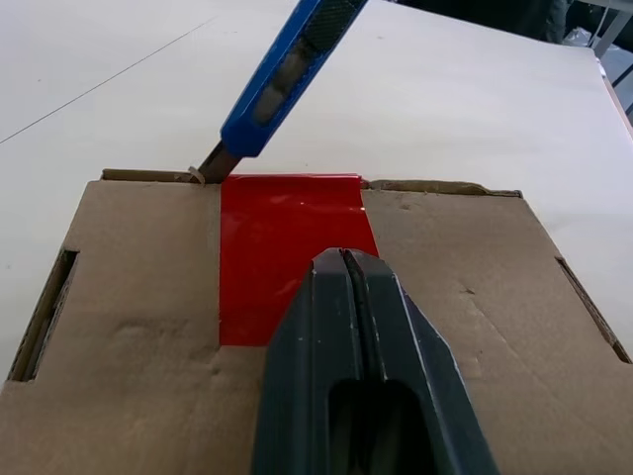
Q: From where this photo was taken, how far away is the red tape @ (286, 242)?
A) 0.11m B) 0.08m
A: A
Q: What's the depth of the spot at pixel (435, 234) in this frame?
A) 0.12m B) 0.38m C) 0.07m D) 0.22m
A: A
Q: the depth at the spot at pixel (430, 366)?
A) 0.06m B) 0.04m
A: A
